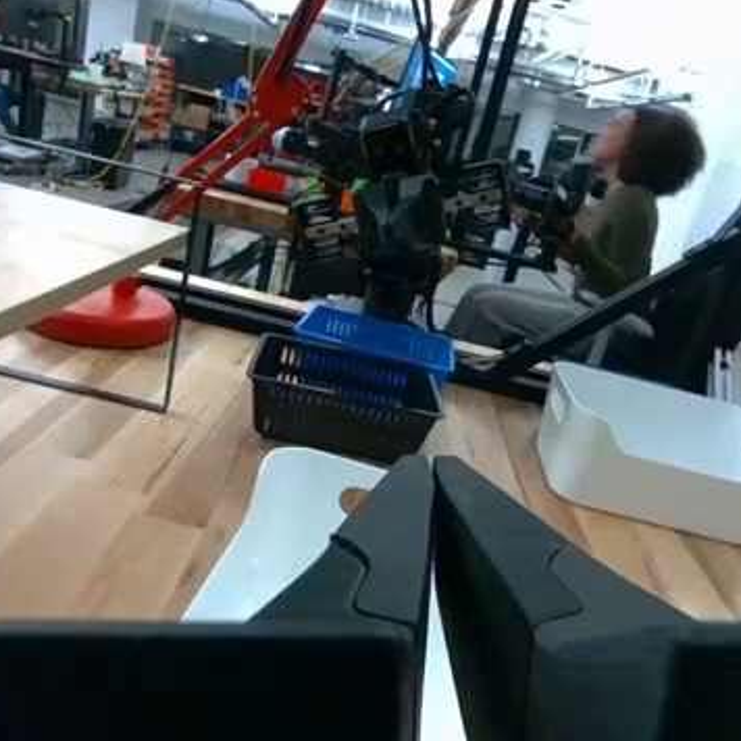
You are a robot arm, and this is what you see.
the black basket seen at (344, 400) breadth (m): 0.147
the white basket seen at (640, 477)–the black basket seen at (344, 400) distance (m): 0.247
